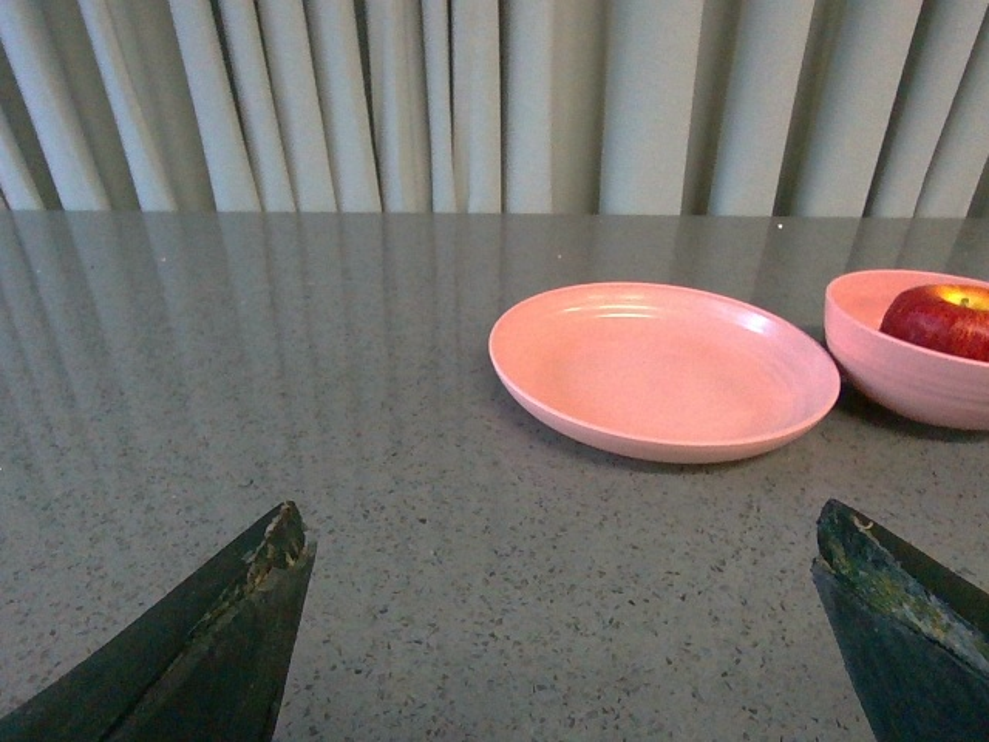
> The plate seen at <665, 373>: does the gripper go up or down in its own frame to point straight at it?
down
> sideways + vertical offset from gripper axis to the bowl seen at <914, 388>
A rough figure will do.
20 cm to the right, 9 cm down
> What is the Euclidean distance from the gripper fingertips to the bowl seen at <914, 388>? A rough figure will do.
29 cm
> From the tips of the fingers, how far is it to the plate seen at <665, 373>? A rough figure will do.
29 cm
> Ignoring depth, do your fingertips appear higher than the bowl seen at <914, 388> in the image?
no
